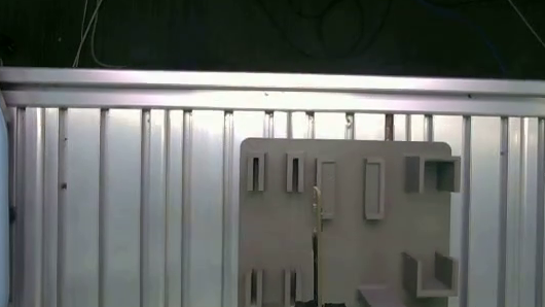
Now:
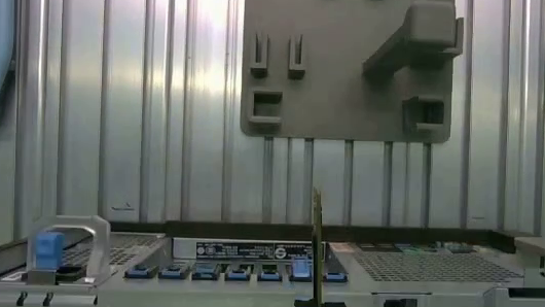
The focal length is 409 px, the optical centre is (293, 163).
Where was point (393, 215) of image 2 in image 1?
out of view
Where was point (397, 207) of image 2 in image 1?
out of view
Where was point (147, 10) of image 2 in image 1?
[141, 240]
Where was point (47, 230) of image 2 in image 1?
out of view
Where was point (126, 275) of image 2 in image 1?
out of view
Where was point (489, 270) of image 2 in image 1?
out of view
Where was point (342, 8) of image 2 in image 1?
[337, 235]
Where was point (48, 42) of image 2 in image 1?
[44, 276]
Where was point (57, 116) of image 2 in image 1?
out of view
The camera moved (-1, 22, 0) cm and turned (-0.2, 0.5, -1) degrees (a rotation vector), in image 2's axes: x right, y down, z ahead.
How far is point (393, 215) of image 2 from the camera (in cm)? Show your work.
In image 1: out of view, so can't triangulate
Estimated depth ≈ 40.7 cm
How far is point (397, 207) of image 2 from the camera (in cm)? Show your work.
In image 1: out of view, so can't triangulate
Estimated depth ≈ 40.7 cm
